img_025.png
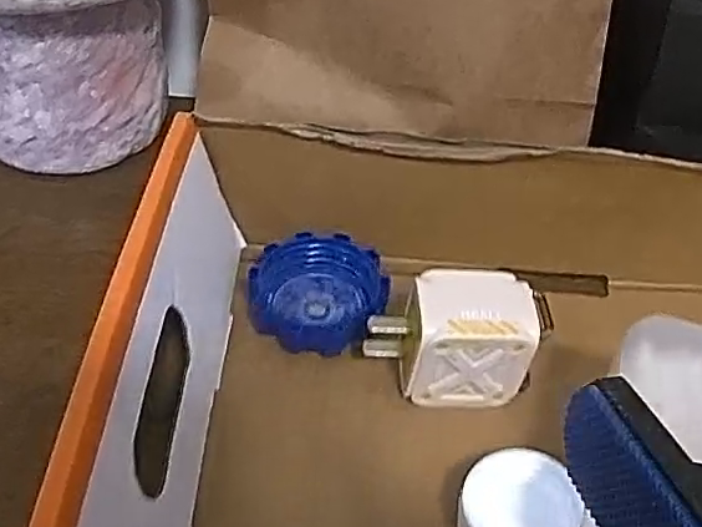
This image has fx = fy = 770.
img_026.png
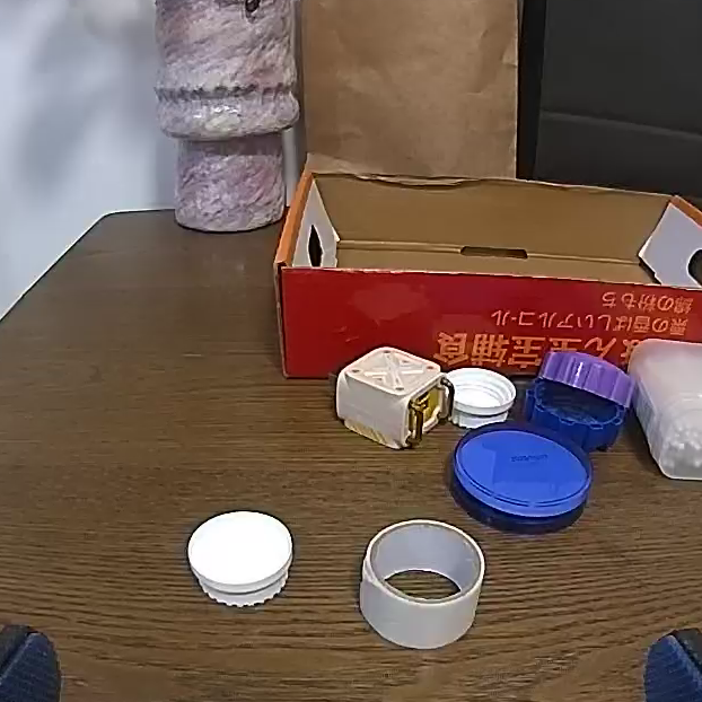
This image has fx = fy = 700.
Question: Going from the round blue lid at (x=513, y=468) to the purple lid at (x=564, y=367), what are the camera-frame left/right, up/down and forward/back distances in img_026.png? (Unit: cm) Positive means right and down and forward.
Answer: +3.7, -5.0, +3.7

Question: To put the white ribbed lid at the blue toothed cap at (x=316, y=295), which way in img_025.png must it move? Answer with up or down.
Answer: up

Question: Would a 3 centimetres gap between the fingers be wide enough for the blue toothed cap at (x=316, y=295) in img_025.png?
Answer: No

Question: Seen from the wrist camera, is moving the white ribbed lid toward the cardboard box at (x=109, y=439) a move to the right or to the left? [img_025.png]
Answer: left

